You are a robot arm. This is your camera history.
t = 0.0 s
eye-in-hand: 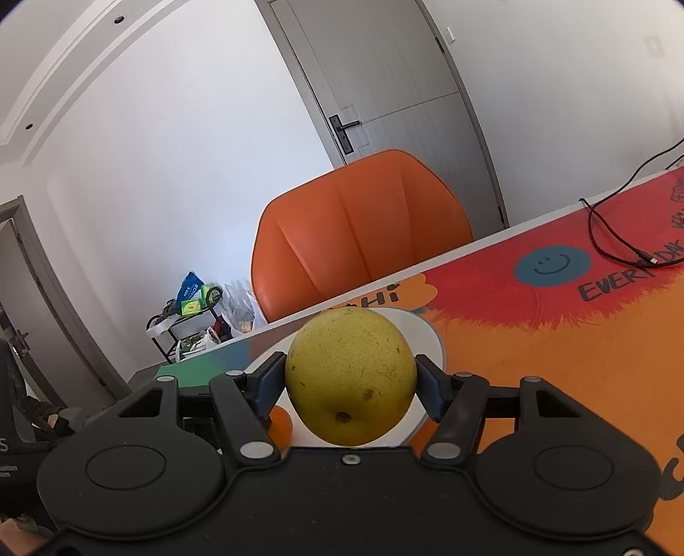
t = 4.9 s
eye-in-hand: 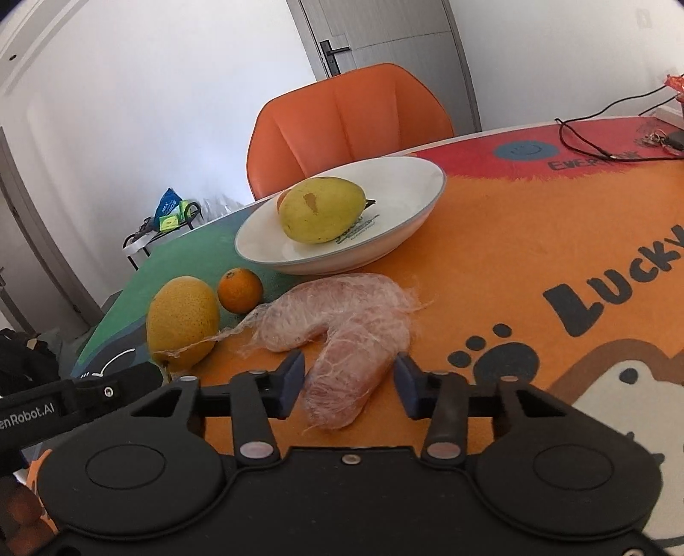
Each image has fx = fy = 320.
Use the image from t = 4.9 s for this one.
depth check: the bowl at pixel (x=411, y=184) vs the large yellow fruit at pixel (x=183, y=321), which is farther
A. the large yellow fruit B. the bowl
B. the bowl
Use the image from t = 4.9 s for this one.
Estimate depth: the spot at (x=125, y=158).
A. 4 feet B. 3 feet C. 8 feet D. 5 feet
D. 5 feet
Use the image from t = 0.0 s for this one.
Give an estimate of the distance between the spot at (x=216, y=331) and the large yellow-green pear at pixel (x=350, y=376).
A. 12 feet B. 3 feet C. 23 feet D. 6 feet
D. 6 feet
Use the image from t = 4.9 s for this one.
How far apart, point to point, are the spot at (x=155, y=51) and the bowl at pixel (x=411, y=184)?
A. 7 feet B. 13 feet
A. 7 feet
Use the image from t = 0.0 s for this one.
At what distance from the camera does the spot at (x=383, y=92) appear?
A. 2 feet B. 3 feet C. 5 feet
C. 5 feet
